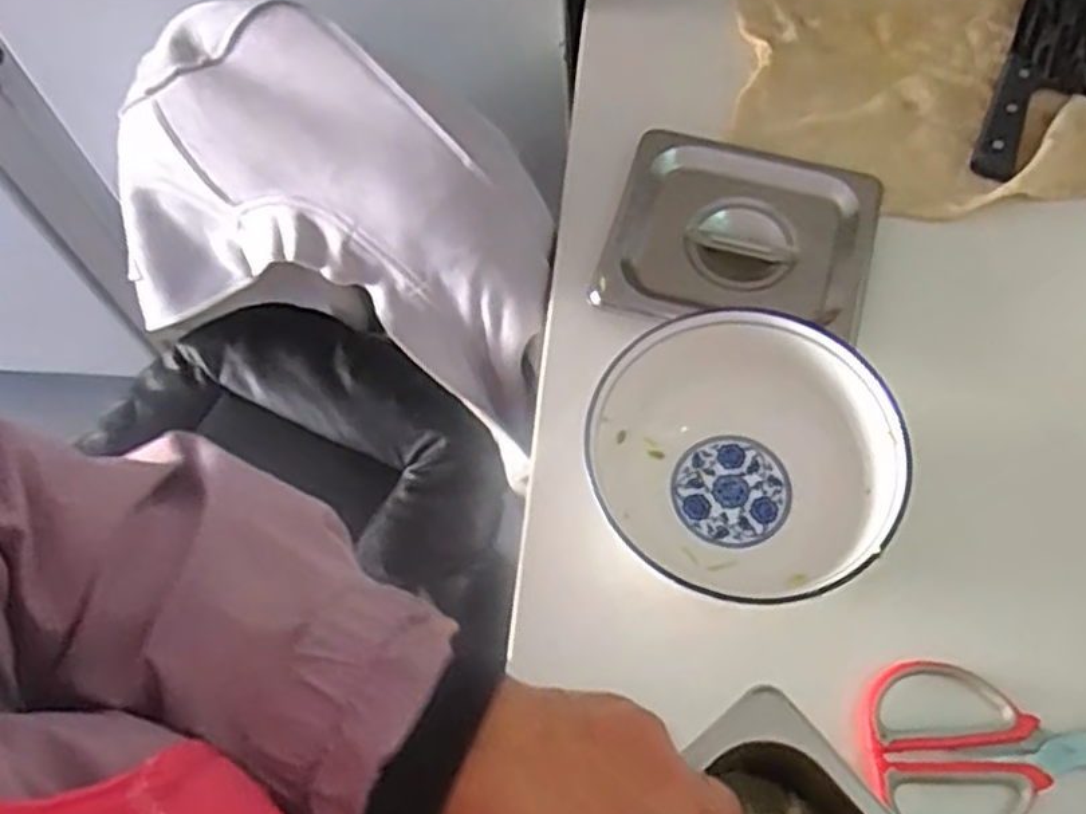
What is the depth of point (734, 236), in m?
0.610
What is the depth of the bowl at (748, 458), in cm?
52.2
